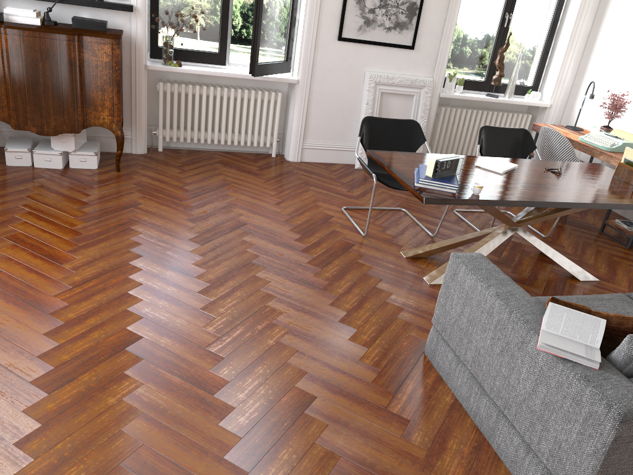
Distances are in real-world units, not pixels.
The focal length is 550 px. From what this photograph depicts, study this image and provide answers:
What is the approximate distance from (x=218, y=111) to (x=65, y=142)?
161cm

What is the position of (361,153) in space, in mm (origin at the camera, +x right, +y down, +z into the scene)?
(509, -1087, 6221)

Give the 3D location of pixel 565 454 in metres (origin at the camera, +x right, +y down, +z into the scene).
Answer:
(0.96, 0.79, 2.11)

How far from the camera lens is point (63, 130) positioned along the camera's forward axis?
4789 millimetres

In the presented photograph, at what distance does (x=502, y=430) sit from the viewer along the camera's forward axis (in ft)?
8.10

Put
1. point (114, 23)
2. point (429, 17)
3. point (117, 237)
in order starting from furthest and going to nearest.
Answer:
1. point (429, 17)
2. point (114, 23)
3. point (117, 237)

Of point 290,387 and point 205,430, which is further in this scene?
point 290,387

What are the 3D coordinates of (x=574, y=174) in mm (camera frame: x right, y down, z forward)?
(2043, -591, 4339)

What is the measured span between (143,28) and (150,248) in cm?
255

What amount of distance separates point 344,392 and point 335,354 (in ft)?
1.02

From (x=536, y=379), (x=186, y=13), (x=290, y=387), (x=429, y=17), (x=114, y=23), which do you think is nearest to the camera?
(x=536, y=379)

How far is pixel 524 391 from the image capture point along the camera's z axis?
2.33 metres

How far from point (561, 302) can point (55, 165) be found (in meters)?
4.44

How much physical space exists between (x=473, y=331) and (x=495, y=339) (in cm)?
18

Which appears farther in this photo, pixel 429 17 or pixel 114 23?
pixel 429 17

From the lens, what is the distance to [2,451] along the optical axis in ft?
7.07

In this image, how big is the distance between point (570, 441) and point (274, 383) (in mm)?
1347

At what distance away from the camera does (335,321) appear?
131 inches

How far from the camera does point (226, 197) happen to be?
494 centimetres

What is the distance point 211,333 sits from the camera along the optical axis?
3.05 m

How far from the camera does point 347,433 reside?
2.50 metres

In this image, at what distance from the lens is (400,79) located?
6085mm

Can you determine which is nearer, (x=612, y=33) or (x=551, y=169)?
(x=551, y=169)
